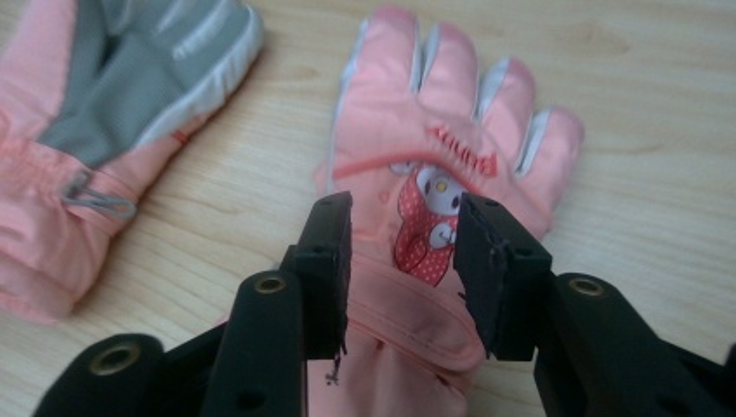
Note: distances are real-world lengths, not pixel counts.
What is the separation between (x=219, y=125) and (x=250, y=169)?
1.47 inches

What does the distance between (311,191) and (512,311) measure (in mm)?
132

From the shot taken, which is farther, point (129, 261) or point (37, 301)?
point (129, 261)

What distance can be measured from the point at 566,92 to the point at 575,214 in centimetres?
7.1

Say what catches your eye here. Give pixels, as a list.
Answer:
- pink glove (443, 141)

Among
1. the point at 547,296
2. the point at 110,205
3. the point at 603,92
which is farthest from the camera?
the point at 603,92

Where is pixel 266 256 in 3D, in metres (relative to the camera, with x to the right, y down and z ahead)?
(-0.047, 0.023, 0.177)

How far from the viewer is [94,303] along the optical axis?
177 mm

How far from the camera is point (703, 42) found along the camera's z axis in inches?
8.01

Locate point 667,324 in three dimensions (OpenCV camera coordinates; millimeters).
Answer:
(118, 46, 148)

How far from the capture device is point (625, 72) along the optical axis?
0.658 feet

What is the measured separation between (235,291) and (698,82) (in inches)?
9.98

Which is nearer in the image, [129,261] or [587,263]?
[587,263]

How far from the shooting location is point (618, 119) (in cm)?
18.9

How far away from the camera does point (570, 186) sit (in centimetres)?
17.6

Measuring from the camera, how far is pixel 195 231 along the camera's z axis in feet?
0.612

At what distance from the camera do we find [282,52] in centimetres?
23.2

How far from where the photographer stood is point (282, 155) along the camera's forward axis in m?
0.200
